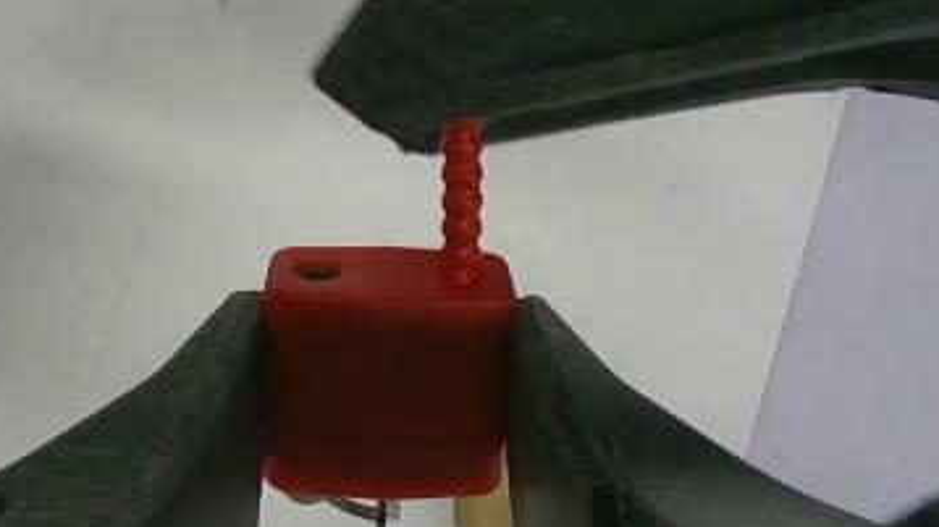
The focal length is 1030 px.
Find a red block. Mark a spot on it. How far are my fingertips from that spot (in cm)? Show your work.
Where the fingertips would meet: at (387, 324), depth ≈ 14.9 cm
Red block: at (386, 355), depth ≈ 13.2 cm
Ahead = object depth - fingertip depth = 13.2 - 14.9 = -1.7 cm
Right of the fingertips ≈ 0.0 cm
Down from the fingertips ≈ 0.2 cm
Distance = √(ahead² + right² + down²) = √((-1.7)² + 0.0² + 0.2²) = 1.7 cm
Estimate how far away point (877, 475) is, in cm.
58.1
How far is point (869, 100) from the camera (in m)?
0.647
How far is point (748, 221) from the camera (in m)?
0.587
